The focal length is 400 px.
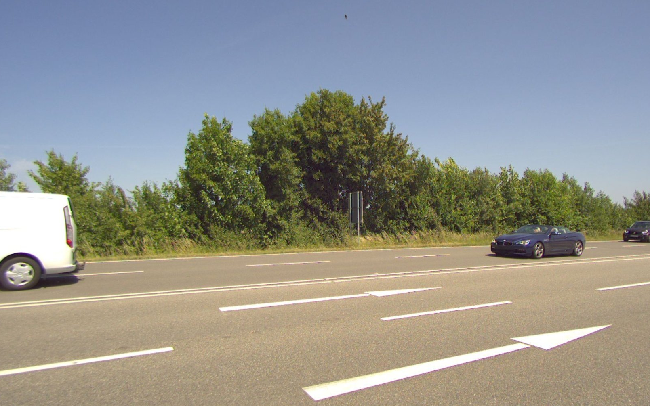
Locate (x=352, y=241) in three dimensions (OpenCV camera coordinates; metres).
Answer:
(1.43, 1.96, 20.88)

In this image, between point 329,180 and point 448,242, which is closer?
point 448,242

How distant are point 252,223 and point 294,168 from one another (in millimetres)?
4128

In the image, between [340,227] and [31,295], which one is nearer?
[31,295]

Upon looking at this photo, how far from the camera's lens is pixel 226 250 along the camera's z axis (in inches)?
667

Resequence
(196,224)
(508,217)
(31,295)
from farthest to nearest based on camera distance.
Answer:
(508,217) > (196,224) > (31,295)

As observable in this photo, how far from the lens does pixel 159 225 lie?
20.0 m

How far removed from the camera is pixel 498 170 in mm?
32988

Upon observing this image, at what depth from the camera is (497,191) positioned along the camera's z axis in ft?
104

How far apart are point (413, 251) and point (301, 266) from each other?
22.6ft

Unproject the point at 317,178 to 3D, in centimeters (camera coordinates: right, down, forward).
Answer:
(-44, -140, 2370)

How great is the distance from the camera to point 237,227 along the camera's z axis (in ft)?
74.4

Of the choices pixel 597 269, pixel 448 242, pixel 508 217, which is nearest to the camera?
pixel 597 269

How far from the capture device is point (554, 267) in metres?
12.0

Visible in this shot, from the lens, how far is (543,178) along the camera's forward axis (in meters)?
34.2

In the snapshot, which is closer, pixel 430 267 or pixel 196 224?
pixel 430 267

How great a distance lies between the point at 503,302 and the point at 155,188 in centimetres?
1887

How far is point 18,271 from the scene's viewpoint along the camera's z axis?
8079mm

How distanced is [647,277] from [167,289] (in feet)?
37.9

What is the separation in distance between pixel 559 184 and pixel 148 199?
33192mm

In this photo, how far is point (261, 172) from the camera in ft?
77.1

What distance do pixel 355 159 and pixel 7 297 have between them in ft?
61.4

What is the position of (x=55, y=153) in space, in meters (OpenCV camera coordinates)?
(-12.89, -2.29, 19.19)
